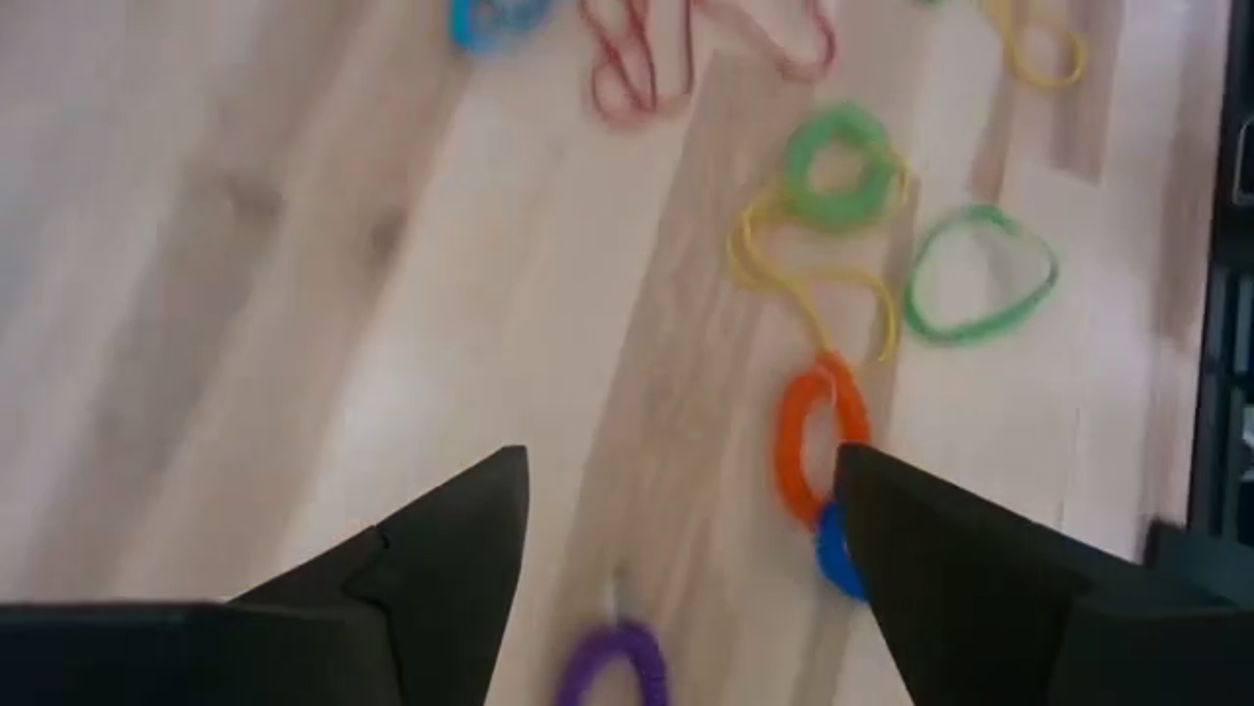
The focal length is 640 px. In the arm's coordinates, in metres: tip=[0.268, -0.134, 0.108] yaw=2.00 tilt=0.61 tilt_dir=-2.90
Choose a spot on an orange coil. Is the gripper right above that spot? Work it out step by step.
Orange coil: at (825, 381)
Where the gripper would land: (620, 497)
Error right in the image ~ 0.076 m
Error up in the image ~ 0.042 m
Image right, in the arm's axes = (cos(yaw), sin(yaw)) = (cos(2.00), sin(2.00)) = (-0.416, 0.909)
Image up, in the arm's axes = (-sin(yaw), cos(yaw)) = (-0.909, -0.416)
Move = error right * image right + error up * image up = 0.076 * (-0.416, 0.909) + 0.042 * (-0.909, -0.416) = (-0.070, 0.052) m
Target = tip + move = (0.268, -0.134) + (-0.070, 0.052) = (0.198, -0.082) m
Length of the move = sqrt((-0.070)**2 + 0.052**2) = 0.087 m
Lined up (within 0.02 m)? 0.087 >= 0.02, so no
